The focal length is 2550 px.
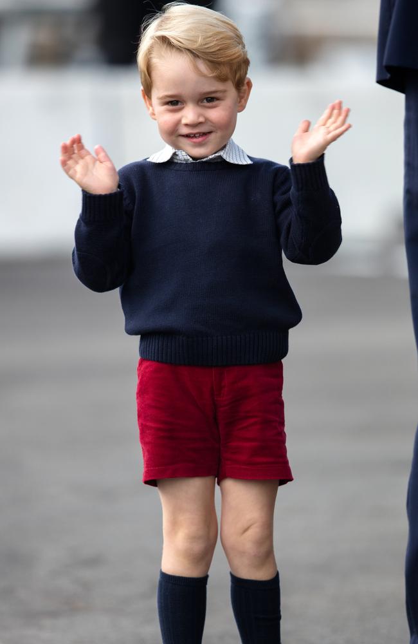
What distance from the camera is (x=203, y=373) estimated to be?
5.81 m

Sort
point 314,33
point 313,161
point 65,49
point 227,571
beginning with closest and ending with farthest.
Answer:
point 313,161, point 227,571, point 65,49, point 314,33

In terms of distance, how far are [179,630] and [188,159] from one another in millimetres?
1105

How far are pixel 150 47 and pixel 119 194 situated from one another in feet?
1.13

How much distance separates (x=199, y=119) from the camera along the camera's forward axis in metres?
5.68

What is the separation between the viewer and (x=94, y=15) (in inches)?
1543

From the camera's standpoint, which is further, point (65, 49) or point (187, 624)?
point (65, 49)

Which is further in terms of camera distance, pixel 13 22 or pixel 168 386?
pixel 13 22

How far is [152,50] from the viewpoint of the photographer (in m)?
5.74

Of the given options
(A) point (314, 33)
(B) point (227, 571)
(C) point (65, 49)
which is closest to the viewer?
(B) point (227, 571)

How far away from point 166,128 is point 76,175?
237 mm

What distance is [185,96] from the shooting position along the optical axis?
223 inches

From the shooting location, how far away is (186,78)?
18.5 ft

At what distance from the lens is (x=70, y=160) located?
5863 mm

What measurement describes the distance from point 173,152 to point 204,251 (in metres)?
0.29

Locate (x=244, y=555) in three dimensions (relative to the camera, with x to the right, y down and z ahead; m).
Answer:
(0.08, 0.54, 5.89)

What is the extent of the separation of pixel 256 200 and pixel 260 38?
36.9 metres

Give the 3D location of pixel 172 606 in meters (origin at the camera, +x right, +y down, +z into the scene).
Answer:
(-0.08, 0.66, 5.95)

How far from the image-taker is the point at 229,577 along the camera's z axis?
8148 millimetres

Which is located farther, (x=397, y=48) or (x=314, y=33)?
(x=314, y=33)

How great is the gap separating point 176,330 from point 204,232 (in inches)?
9.0

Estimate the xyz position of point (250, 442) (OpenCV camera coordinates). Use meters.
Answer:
(0.09, 0.27, 5.80)

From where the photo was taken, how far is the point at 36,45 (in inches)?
1544
